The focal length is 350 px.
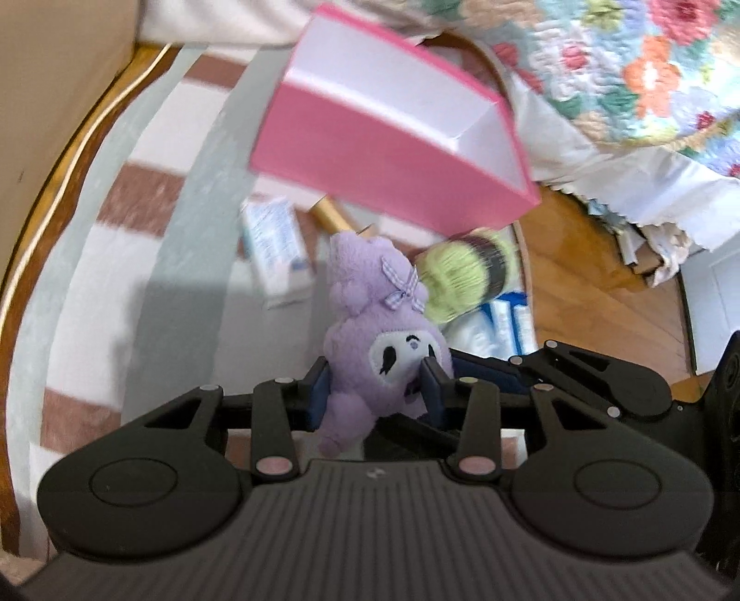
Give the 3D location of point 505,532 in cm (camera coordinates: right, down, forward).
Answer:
(2.1, 4.0, 4.2)

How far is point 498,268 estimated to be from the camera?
1.002 feet

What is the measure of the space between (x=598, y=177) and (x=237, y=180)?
2.255ft

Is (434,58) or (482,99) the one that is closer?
(434,58)

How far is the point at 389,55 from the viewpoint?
355 mm

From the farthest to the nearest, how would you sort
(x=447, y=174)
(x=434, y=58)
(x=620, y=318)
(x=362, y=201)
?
(x=620, y=318) > (x=434, y=58) > (x=362, y=201) > (x=447, y=174)

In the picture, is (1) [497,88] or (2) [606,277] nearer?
(1) [497,88]

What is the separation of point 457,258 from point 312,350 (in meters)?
0.143

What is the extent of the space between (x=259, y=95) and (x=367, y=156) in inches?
6.95

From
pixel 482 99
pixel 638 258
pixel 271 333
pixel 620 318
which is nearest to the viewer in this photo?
pixel 271 333

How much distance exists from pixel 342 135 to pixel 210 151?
132mm

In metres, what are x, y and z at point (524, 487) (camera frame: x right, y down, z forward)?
(0.028, 0.037, 0.051)

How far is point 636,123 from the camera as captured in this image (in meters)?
0.382

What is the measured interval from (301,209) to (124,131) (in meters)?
0.198

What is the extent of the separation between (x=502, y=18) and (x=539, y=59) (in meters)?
0.081

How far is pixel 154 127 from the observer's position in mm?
257

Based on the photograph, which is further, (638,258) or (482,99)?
(638,258)

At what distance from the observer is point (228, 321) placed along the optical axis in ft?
0.784

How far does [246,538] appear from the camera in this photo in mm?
41

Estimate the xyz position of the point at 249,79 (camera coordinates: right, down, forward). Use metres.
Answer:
(-0.146, -0.243, 0.336)

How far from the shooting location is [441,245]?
30.6 cm

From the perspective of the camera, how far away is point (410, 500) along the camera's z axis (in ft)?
0.169

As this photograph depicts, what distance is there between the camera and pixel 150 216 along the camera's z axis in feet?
0.761
